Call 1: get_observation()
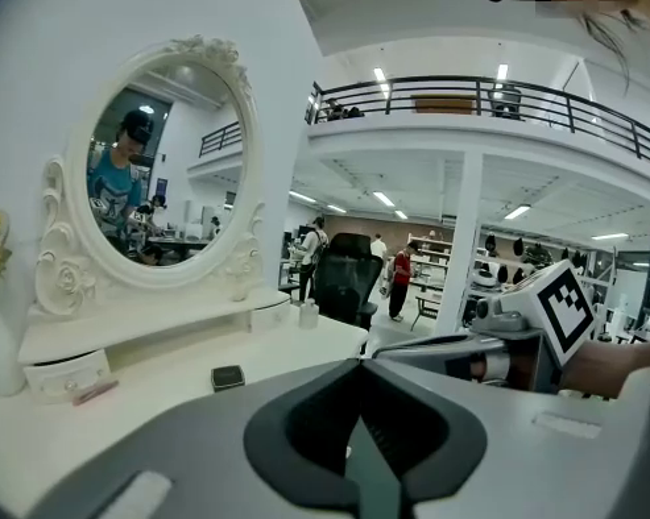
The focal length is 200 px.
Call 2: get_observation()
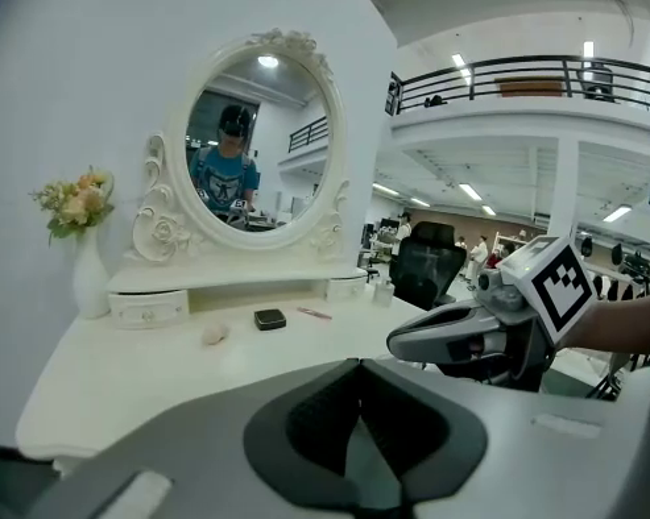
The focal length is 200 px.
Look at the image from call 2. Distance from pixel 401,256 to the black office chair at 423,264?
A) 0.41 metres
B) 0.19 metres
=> B
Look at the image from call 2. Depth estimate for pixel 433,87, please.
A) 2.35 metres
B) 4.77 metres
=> A
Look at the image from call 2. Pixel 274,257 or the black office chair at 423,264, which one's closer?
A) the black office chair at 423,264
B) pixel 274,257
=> B
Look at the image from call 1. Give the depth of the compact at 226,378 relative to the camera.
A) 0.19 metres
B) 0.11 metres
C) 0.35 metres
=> C
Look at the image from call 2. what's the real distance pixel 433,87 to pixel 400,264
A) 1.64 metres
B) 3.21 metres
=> B
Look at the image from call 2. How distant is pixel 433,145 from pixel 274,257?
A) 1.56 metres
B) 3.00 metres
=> B
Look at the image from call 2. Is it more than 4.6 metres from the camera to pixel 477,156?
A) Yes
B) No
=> B
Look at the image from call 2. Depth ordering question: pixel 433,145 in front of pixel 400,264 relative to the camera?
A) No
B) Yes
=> A
